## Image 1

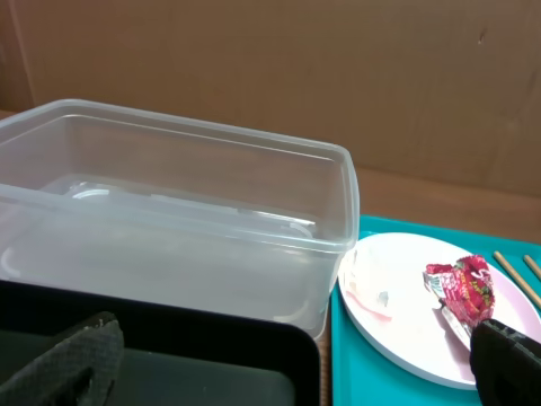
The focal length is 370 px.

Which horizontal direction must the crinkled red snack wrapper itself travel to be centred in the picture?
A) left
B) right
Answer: A
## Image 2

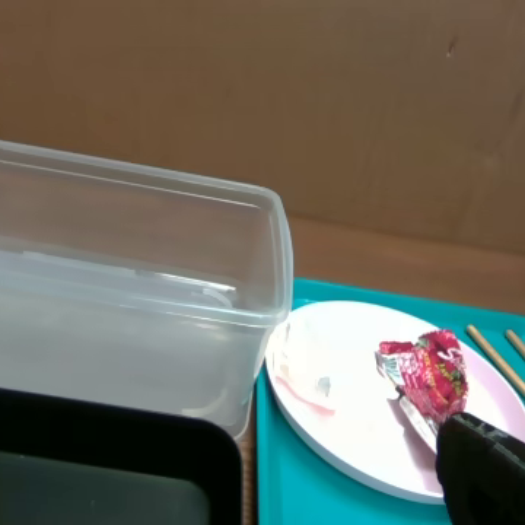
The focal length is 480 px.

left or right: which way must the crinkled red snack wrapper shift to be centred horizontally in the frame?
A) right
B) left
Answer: B
